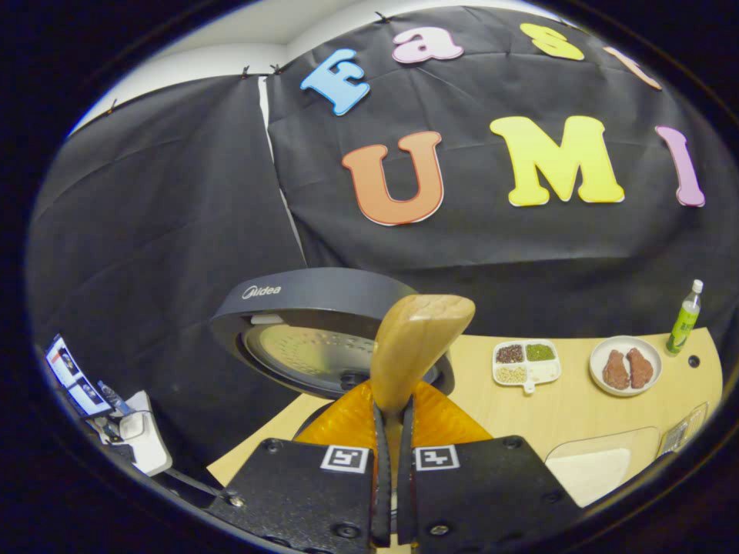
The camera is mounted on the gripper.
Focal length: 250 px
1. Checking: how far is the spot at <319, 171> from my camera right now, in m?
That's 0.778 m.
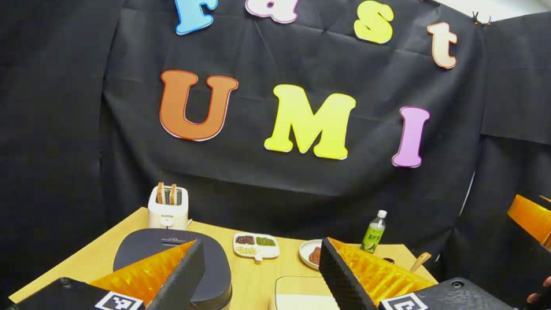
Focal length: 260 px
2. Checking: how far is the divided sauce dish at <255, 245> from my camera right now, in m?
That's 0.771 m.
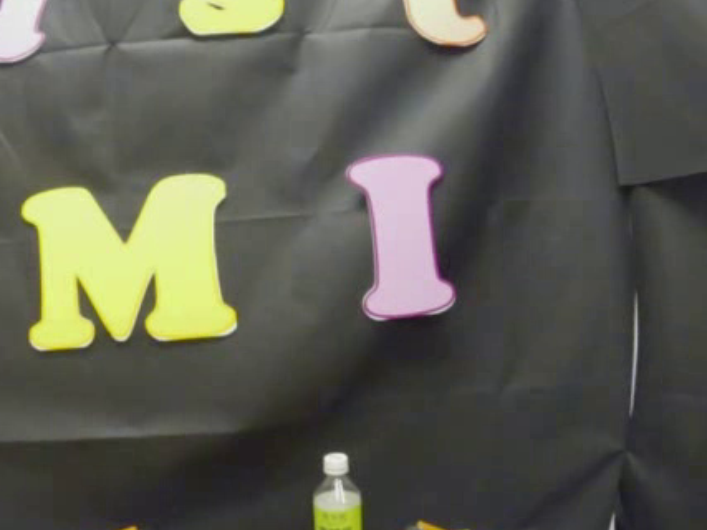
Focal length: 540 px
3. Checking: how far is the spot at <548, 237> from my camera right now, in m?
That's 0.963 m.
